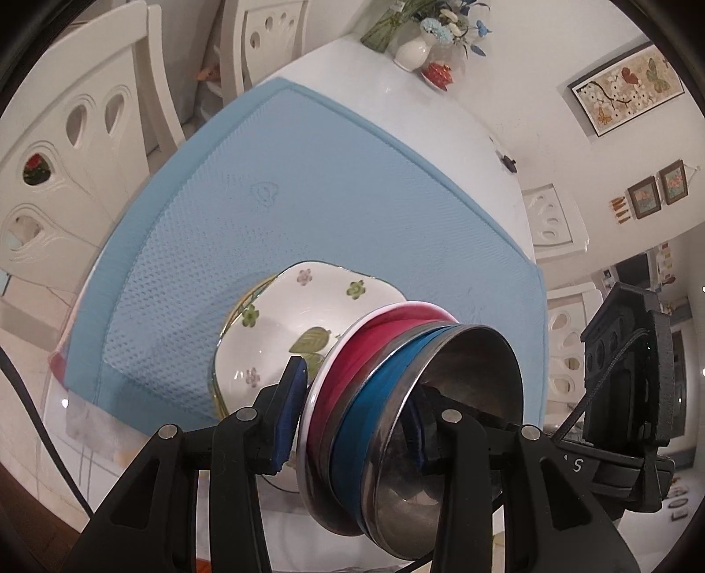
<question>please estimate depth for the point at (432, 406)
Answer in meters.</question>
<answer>0.085m</answer>
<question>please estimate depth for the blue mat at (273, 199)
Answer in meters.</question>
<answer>0.264m</answer>
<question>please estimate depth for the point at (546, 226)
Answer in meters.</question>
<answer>0.733m</answer>
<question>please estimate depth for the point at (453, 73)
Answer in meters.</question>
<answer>0.667m</answer>
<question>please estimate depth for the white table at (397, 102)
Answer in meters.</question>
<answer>0.503m</answer>
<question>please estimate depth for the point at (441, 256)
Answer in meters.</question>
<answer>0.376m</answer>
